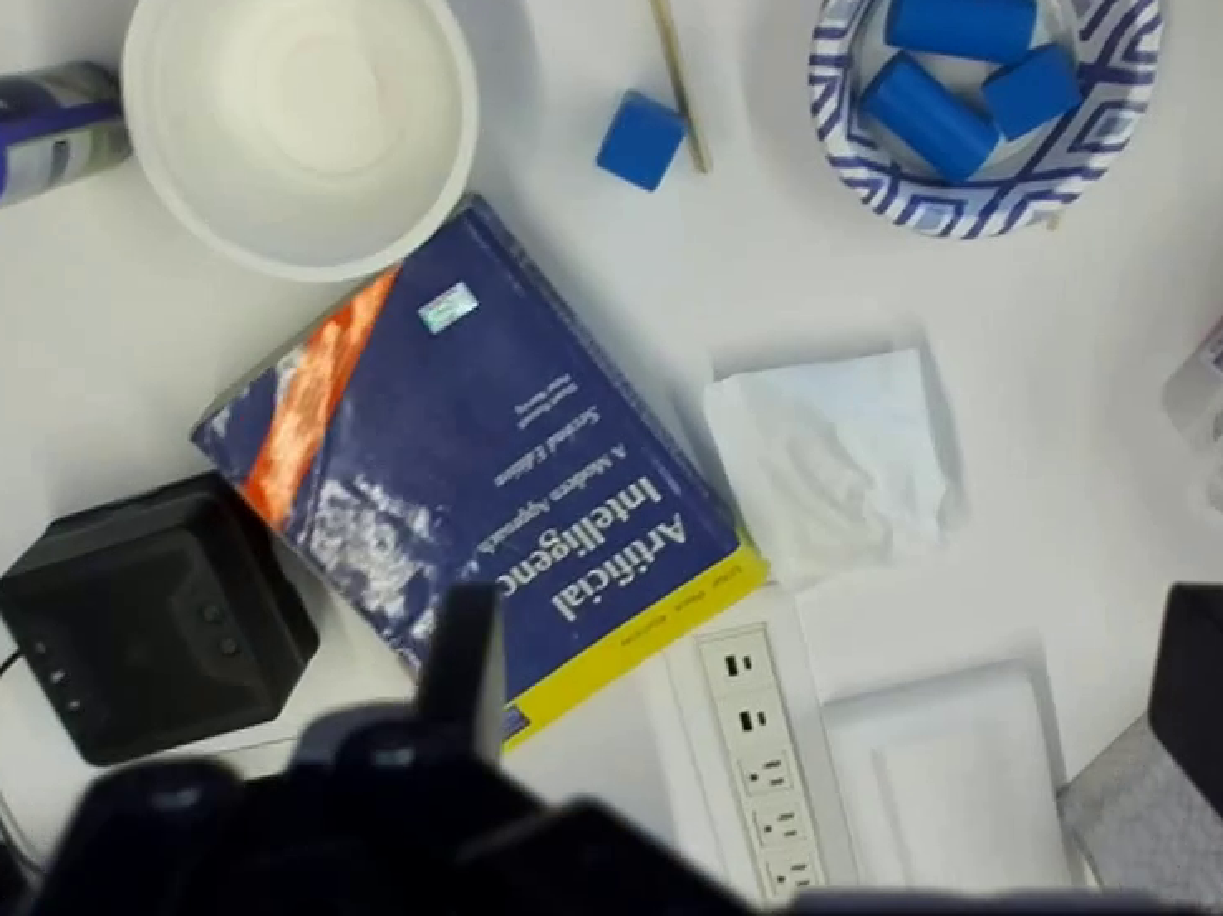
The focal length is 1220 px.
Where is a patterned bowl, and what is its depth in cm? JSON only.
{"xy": [1109, 123], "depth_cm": 54.3}
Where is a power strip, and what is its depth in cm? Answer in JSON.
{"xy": [764, 769], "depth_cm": 72.4}
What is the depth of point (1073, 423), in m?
0.64
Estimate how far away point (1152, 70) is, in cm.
53.0
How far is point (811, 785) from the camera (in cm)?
72.7
